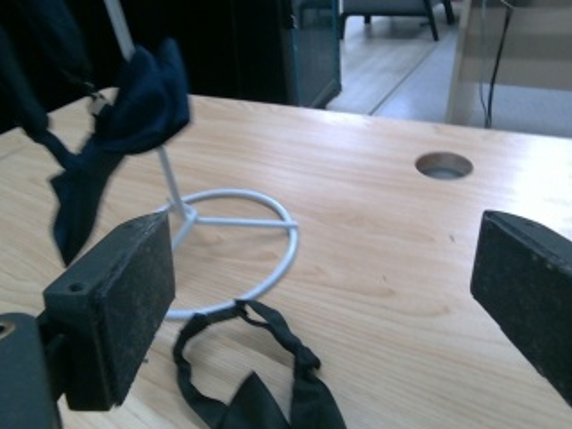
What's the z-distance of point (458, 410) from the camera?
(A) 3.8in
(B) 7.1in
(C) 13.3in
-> B
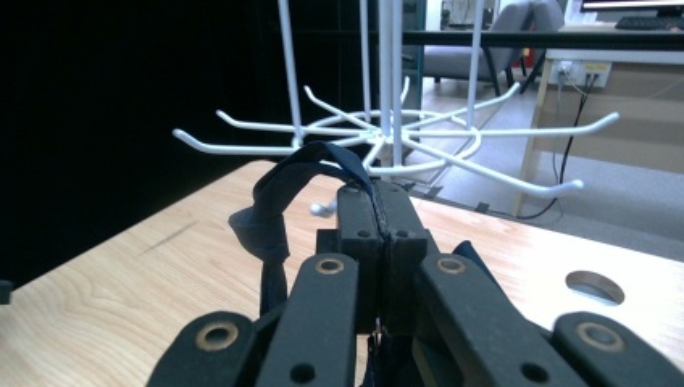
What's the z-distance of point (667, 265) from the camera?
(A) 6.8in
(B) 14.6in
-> B
